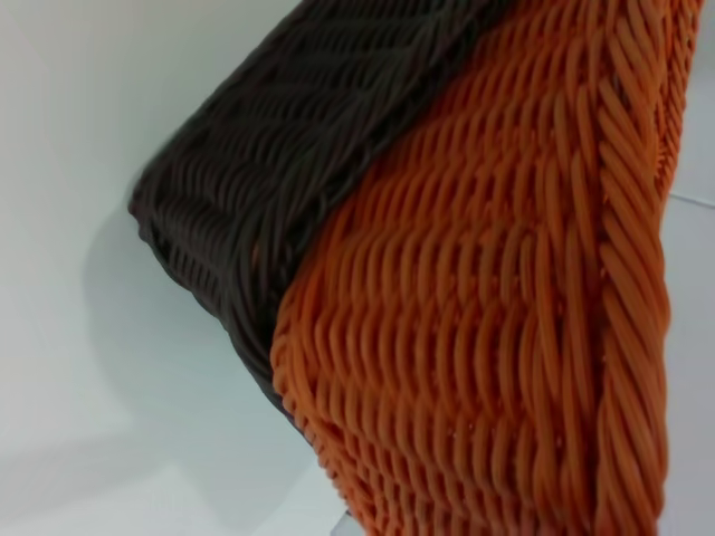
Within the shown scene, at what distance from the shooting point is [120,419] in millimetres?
268

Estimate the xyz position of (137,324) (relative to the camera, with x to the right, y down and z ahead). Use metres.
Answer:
(-0.086, 0.021, 0.259)

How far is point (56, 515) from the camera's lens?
0.852 ft

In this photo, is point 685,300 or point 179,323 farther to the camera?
point 685,300

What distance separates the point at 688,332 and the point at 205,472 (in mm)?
368

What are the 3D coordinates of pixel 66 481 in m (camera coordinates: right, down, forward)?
(-0.113, 0.080, 0.259)

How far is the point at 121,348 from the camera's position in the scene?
0.257 m

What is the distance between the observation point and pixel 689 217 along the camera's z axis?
0.528 meters

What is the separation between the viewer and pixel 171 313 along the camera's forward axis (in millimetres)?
269

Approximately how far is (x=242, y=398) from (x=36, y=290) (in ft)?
0.388

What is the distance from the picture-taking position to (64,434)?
251mm

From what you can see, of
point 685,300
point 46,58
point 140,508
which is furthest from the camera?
point 685,300

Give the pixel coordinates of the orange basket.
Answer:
(503,324)

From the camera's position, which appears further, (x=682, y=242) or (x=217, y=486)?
(x=682, y=242)

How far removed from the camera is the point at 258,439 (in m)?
0.336

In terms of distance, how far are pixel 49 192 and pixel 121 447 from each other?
11.1 cm

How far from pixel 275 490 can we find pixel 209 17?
0.239 metres

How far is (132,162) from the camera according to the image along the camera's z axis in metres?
0.235
